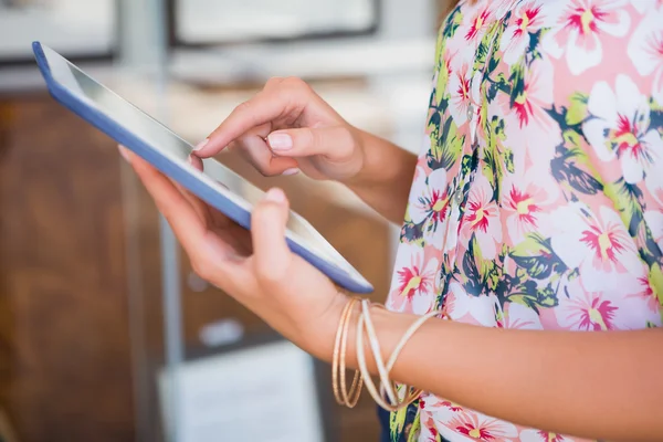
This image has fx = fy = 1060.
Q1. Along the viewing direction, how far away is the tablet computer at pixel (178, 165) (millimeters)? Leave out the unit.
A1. 592

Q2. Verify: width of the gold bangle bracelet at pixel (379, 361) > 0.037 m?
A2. yes

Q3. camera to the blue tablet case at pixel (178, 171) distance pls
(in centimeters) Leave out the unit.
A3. 59.3

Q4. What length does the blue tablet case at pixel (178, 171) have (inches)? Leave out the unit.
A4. 9.1

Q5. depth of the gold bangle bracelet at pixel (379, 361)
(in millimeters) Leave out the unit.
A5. 620

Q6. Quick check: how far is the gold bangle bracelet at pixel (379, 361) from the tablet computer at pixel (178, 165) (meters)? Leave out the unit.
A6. 0.163

